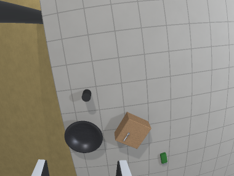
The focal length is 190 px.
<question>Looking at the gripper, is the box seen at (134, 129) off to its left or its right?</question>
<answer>Right.</answer>
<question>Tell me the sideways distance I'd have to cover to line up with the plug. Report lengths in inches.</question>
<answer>Right by 8.0 inches.</answer>
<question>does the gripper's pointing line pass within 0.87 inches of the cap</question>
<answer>No.</answer>
